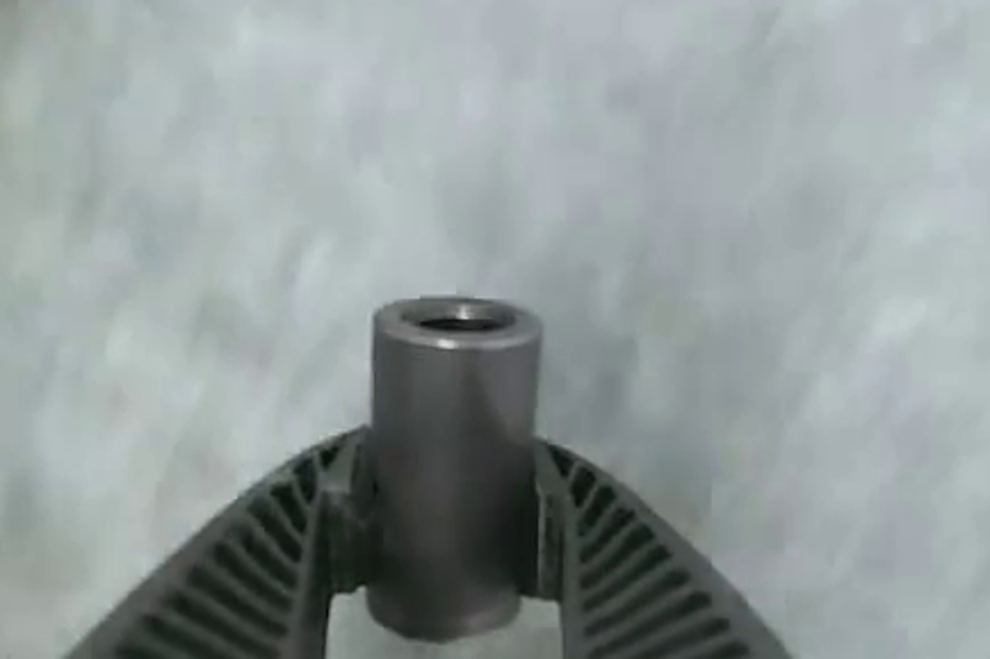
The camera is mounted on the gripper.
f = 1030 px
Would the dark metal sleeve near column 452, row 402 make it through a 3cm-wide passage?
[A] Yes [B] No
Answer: [A]
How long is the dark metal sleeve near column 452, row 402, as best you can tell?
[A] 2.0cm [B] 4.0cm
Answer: [B]
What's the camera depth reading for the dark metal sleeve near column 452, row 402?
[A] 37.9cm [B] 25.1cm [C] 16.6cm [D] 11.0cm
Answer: [D]
